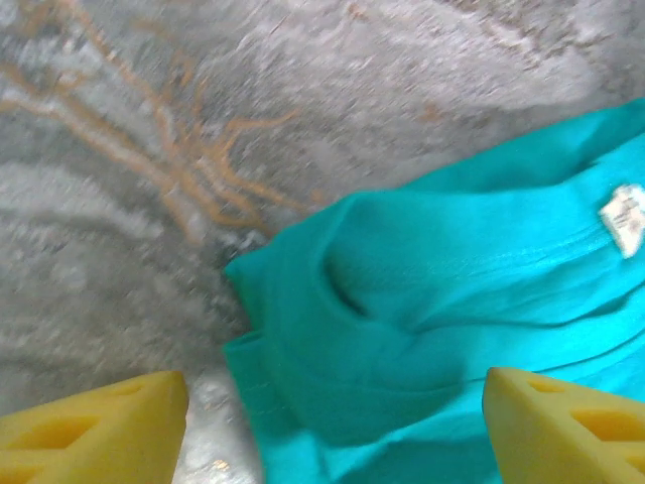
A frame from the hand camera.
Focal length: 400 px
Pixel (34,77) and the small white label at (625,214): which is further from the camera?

small white label at (625,214)

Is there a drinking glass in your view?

No, I don't see a drinking glass.

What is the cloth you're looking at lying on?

A grey surface with brown veins

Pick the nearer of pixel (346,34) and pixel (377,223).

pixel (377,223)

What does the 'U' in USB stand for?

Universal

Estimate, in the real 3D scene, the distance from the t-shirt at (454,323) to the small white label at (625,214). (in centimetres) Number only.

7.4

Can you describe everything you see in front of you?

I see a folded, wrinkled piece of teal fabric lying on a mottled grey surface with brownish, branching veins. A small whitish patch shows on the fabric near the right edge. My two yellow gripper fingers reach in from the lower left and lower right.

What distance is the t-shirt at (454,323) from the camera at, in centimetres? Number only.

9.8

